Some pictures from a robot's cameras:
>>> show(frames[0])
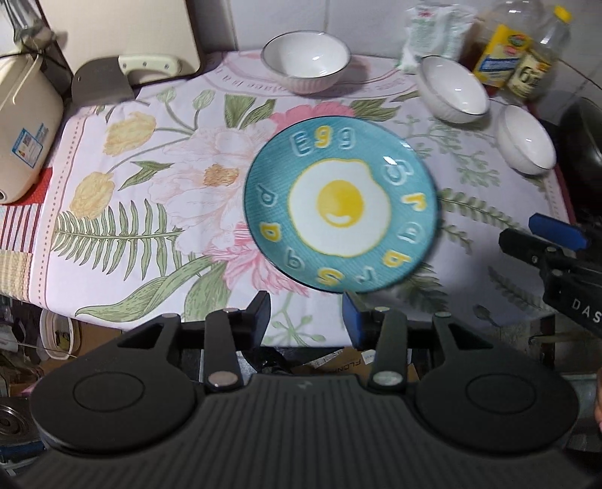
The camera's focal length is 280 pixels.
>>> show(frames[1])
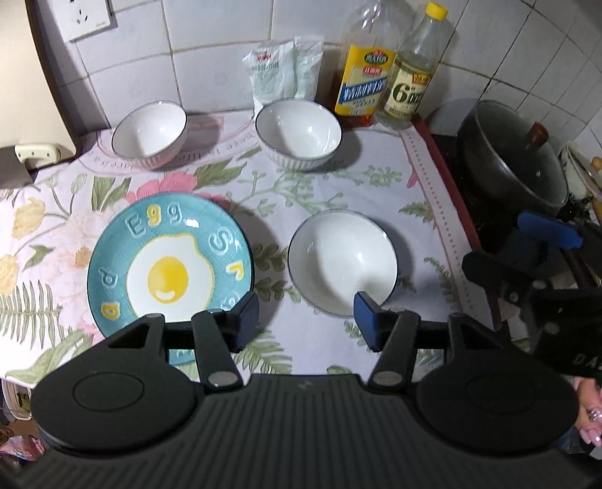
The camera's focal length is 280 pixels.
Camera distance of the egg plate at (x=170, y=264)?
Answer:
From the lens, the egg plate at (x=170, y=264) is about 31.1 centimeters away.
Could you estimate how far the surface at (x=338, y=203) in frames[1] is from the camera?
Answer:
In camera coordinates, the surface at (x=338, y=203) in frames[1] has a depth of 38.4 centimeters.
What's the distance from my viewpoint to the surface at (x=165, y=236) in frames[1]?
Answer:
The camera is separated from the surface at (x=165, y=236) in frames[1] by 31.8 centimeters.
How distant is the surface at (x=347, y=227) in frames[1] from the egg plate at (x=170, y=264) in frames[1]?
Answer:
The real-world distance between the egg plate at (x=170, y=264) in frames[1] and the surface at (x=347, y=227) in frames[1] is approximately 21.8 centimeters.
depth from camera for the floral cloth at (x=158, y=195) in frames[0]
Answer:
Measured from the camera, the floral cloth at (x=158, y=195) in frames[0] is 32.7 centimeters away.
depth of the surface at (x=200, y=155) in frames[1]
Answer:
Seen from the camera, the surface at (x=200, y=155) in frames[1] lies at a depth of 39.2 centimeters.
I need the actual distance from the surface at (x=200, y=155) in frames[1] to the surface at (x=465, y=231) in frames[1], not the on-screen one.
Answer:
The surface at (x=465, y=231) in frames[1] lies at a distance from the surface at (x=200, y=155) in frames[1] of about 42.5 centimeters.
